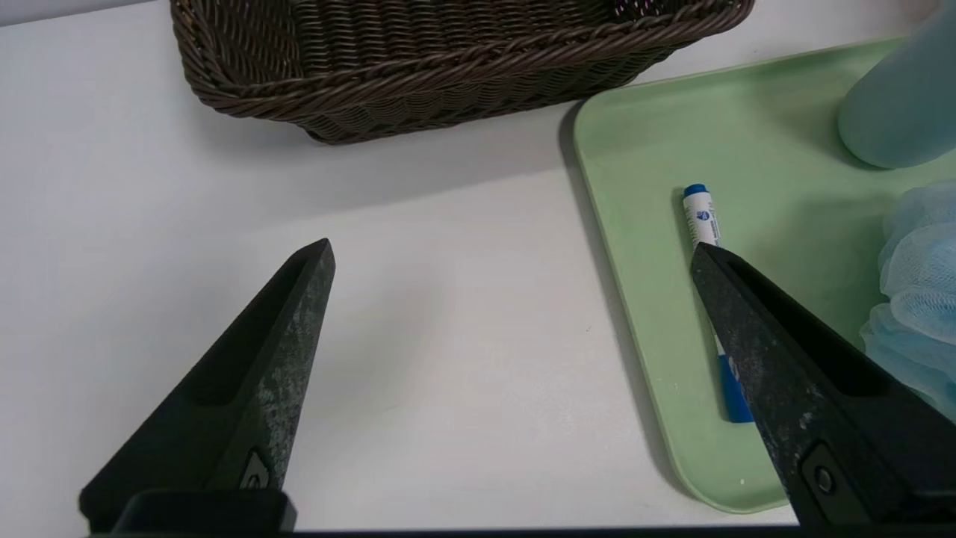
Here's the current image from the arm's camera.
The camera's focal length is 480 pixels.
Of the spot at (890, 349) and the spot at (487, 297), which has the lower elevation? The spot at (487, 297)
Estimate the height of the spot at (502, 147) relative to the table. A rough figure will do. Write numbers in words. Zero inches
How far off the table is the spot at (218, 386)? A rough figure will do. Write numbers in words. Eight inches
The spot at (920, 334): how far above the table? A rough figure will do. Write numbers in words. Two inches
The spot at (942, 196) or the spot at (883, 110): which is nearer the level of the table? The spot at (883, 110)
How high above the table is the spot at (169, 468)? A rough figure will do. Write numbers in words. Nine inches
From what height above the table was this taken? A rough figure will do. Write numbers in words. Eleven inches
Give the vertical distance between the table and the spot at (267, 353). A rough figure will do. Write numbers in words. Eight inches
